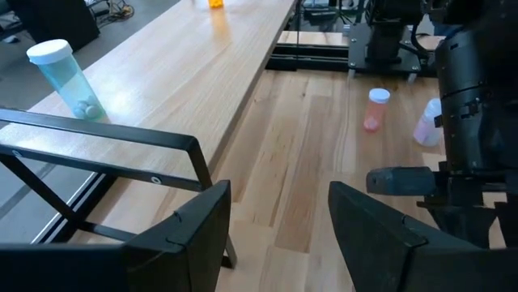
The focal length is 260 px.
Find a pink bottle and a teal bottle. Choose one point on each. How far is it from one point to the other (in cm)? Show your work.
Pink bottle: pixel (375, 109), depth: about 36.8 cm
Teal bottle: pixel (66, 79), depth: about 19.5 cm
Offset in the image plane: about 30.7 cm
Depth offset = 36.8 - 19.5 = 17.3 cm
Distance = sqrt(offset in the image plane^2 + depth offset^2) = sqrt(30.7^2 + 17.3^2) = 35.2 cm
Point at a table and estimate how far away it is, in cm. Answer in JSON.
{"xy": [312, 154], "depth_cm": 36.9}
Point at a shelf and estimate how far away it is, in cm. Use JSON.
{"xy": [186, 81], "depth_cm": 25.2}
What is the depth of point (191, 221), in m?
0.07
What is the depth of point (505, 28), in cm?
15.0
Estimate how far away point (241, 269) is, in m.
0.27
